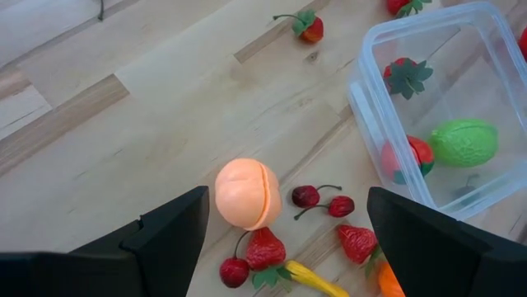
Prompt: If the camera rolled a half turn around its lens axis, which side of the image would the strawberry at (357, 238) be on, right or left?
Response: left

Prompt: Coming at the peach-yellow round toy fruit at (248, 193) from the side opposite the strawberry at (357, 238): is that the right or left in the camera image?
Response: left

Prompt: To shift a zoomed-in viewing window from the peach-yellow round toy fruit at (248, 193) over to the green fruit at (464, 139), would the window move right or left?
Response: right

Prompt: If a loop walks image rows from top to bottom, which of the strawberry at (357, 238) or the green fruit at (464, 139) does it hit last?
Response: the strawberry

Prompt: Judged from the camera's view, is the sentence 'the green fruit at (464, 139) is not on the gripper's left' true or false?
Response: true

